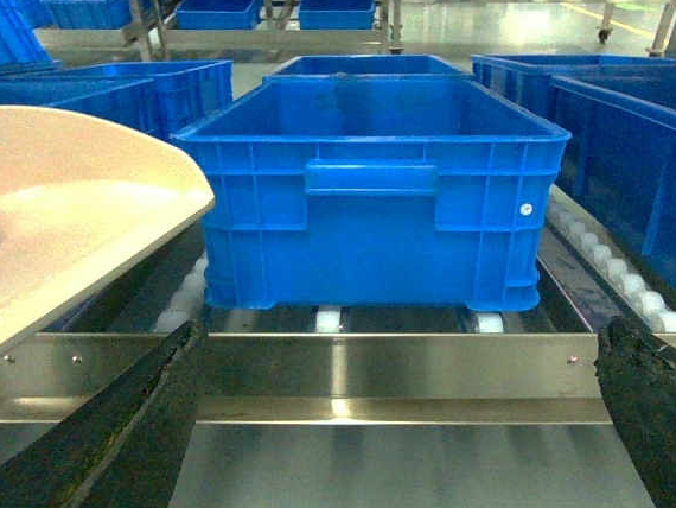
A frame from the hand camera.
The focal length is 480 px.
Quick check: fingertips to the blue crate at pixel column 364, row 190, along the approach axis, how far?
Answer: 26.2 cm
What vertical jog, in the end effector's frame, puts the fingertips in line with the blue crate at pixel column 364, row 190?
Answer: down: 8.6 cm
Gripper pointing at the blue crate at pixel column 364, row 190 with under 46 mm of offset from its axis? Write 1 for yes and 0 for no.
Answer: 0
